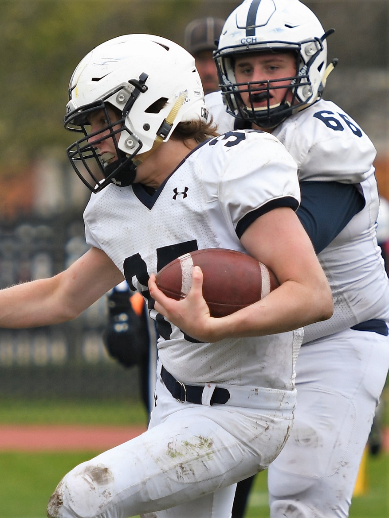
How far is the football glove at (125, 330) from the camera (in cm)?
1650.0
